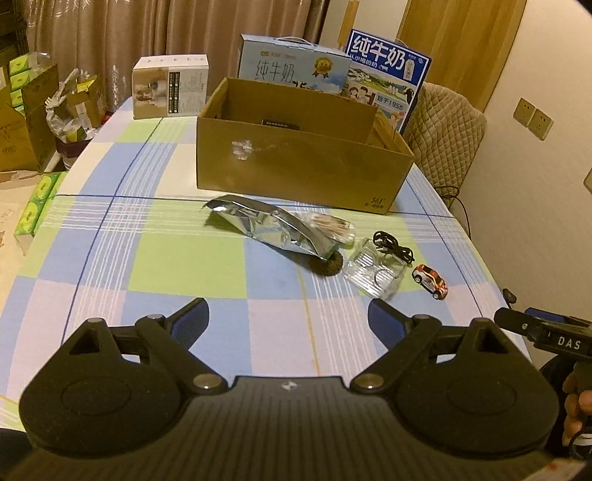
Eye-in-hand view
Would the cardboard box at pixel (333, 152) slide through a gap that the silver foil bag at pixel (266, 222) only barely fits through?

no

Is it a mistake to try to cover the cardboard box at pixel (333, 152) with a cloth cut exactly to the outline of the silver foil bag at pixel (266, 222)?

yes

